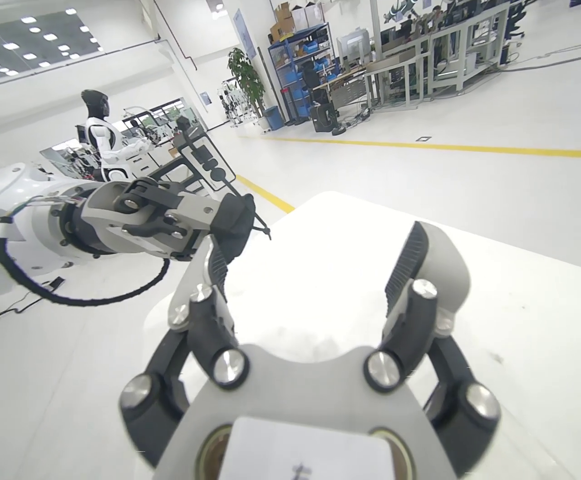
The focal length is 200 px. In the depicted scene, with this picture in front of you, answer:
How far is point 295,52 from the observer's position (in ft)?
13.525

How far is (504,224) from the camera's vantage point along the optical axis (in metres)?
1.137

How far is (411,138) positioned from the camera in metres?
2.390

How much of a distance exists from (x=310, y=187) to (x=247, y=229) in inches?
86.66

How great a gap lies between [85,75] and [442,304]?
770.8 cm

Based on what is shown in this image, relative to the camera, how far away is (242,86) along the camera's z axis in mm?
5040

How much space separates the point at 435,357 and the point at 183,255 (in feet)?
0.582

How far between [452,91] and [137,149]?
4.348 m

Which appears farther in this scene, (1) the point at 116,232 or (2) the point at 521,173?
(2) the point at 521,173

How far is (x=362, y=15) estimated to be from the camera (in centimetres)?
376.4

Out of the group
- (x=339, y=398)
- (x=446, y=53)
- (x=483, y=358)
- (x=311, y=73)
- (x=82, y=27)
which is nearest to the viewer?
(x=339, y=398)

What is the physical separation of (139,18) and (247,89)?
3.352 m

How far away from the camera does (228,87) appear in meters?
5.499

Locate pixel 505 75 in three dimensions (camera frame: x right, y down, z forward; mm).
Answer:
(2809, -2117, 2870)

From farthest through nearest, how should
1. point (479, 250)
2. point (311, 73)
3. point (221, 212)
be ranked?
point (311, 73), point (479, 250), point (221, 212)

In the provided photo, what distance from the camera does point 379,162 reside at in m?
2.206

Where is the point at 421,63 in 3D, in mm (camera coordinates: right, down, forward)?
(1717, -2420, 3048)

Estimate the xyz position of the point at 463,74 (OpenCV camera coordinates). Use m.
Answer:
(2.200, -2.123, 2.859)

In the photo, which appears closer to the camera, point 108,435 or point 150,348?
point 150,348

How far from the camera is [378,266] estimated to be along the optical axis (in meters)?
0.380

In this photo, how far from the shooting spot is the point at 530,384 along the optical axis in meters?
0.208

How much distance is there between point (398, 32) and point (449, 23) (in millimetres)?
707

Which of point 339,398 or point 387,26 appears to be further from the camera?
point 387,26
